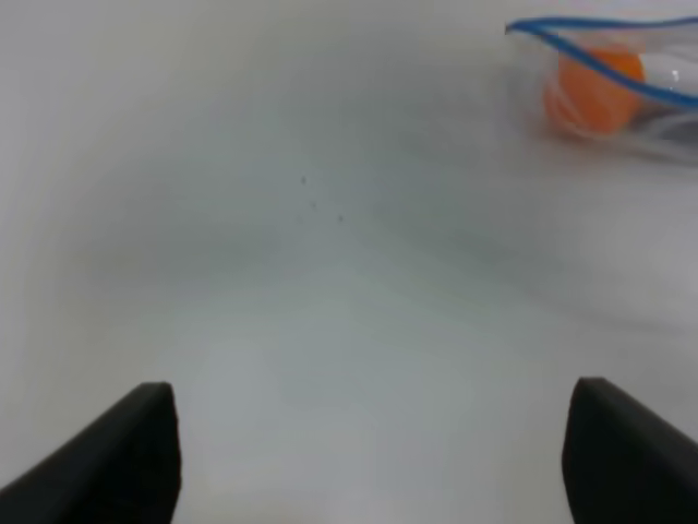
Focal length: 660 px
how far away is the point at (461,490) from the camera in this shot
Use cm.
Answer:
39 cm
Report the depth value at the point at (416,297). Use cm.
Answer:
47 cm
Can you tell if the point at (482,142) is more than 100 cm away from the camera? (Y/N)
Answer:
N
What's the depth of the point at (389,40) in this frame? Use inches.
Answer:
25 in
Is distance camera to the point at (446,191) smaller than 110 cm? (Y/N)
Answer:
Y
